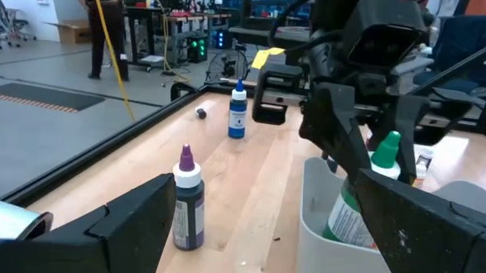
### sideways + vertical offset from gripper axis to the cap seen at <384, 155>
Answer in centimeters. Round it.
right 9 cm, down 2 cm

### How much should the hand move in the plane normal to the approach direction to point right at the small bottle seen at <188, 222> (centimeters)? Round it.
left 6 cm, down 12 cm

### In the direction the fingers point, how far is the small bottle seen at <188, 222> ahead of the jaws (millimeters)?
about 118 mm

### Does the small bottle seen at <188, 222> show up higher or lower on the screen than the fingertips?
lower

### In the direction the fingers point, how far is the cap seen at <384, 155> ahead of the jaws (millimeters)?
about 66 mm

